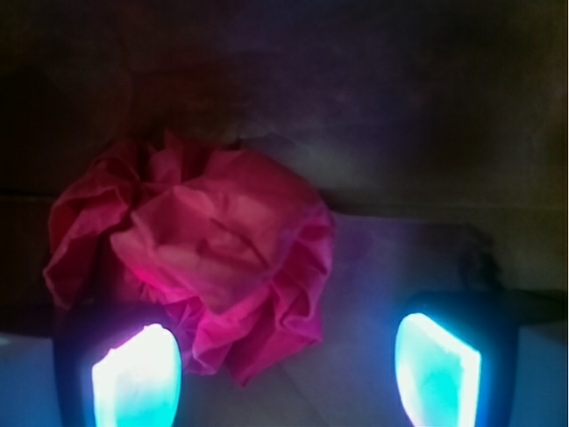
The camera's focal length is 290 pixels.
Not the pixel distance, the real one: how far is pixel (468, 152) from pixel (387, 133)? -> They're about 2.7 centimetres apart.
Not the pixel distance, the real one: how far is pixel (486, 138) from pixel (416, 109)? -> They're about 2.5 centimetres apart.
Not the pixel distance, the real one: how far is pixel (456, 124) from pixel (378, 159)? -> They're about 2.8 centimetres apart.
